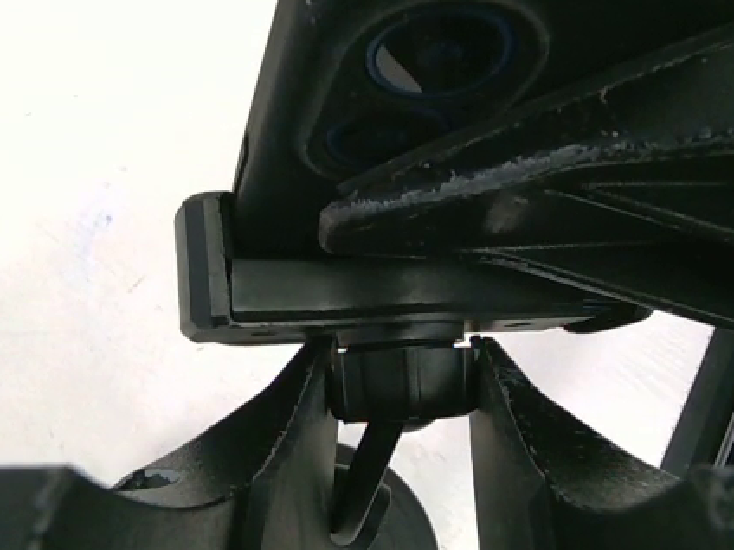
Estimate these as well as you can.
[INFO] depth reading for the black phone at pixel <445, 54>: 7.4 cm.
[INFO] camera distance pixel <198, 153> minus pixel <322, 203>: 25.8 cm.
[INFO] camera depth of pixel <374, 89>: 7.9 cm.
